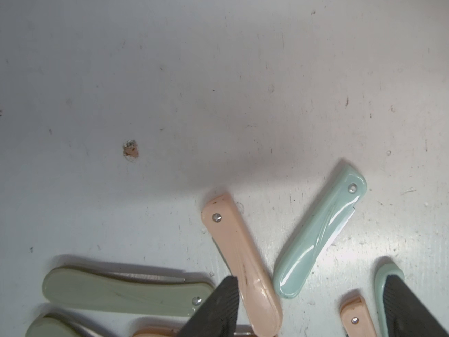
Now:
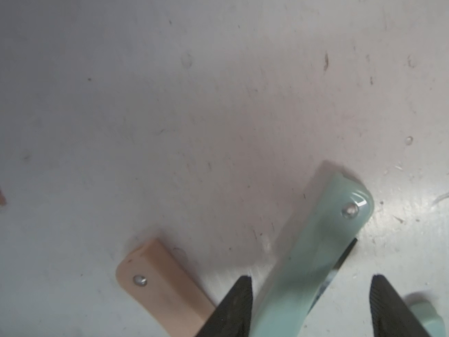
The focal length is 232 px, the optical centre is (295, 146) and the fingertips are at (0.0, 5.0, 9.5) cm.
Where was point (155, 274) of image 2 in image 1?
[229, 215]
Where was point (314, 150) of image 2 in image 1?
[334, 150]
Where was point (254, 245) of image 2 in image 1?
[289, 207]
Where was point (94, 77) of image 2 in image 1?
[215, 89]
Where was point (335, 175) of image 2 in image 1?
[346, 166]
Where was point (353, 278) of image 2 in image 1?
[348, 241]
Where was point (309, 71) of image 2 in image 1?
[337, 105]
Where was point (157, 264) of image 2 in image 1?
[230, 208]
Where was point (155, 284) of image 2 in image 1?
[225, 222]
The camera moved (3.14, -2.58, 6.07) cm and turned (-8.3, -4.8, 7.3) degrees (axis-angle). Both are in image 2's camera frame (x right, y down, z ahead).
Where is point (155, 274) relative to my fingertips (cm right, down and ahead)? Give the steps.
Match in image 1: (229, 215)
Lens distortion: small
Corrected for the turn = (229, 215) rotated by (8.3, 4.8, -7.3) degrees = (258, 185)
Shift in x = 258 - 155 = 103 px
Pixels from centre = 258 - 295 = -37 px
Depth = (focal length × move right - pixels from centre × move ahead) / shift = (232 × 3.14 - (-37) × 6.07) / 103 = (728.48 - (-224.59)) / 103 = 953.07 / 103 = 9.3 cm
Right of the camera ≈ -5.6 cm
Down from the camera ≈ 4.8 cm
From the fingertips = (right, down, depth) - fingertips = (-5.6, 4.8, 9.3) - (0.0, 5.0, 9.5) = (-5.6, -0.2, -0.2) cm
Between the fingers? no
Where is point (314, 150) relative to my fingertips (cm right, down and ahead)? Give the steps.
Match in image 1: (334, 150)
Lens distortion: small
Corrected for the turn = (334, 150) rotated by (8.3, 4.8, -7.3) degrees = (353, 110)
Shift in y = 110 - 150 = -40 px
Pixels from centre = 110 - 146 = -36 px
Depth = (focal length × move down - pixels from centre × move ahead) / shift = (232 × (-2.58) - (-36) × 6.07) / (-40) = (-598.56 - (-218.52)) / (-40) = -380.04 / (-40) = 9.5 cm
Right of the camera = (x - centre x) × depth / focal length = (314 - 295) × 9.5 / 232 = 0.8 cm
Down from the camera = (y - centre y) × depth / focal length = (150 - 146) × 9.5 / 232 = 0.2 cm
From the fingertips = (right, down, depth) - fingertips = (0.8, 0.2, 9.5) - (0.0, 5.0, 9.5) = (0.8, -4.8, 0.0) cm
Between the fingers? no
